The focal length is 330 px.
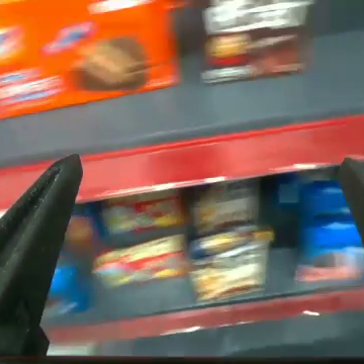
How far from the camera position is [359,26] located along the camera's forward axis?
36.4 cm

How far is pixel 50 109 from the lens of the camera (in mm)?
331

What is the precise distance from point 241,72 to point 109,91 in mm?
127

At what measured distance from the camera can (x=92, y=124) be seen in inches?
12.04

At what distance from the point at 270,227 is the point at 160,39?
0.48 metres

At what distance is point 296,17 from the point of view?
27.7 centimetres

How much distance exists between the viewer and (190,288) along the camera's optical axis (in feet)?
2.02

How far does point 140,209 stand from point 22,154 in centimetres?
38.3

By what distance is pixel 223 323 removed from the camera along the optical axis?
1.976ft

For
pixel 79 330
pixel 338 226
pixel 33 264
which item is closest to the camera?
pixel 33 264

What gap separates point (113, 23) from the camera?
0.901 ft

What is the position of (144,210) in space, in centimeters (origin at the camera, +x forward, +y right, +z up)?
(66.8, -7.4, -5.8)

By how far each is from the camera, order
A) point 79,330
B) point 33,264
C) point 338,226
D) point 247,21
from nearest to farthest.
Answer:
point 33,264, point 247,21, point 338,226, point 79,330

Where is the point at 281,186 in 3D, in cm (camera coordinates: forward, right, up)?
(65.7, 19.7, -1.0)

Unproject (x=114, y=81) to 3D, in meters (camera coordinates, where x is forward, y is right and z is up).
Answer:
(0.315, -0.063, 0.095)

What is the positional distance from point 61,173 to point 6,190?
23.2 cm

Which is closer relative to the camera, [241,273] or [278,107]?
[278,107]

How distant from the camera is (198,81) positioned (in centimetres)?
33.0

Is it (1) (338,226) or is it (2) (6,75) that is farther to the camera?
(1) (338,226)

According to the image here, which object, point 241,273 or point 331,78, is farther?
point 241,273

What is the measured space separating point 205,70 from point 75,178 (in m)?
0.26

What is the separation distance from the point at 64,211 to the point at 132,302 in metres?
0.55

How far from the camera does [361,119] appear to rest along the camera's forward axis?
0.904 feet
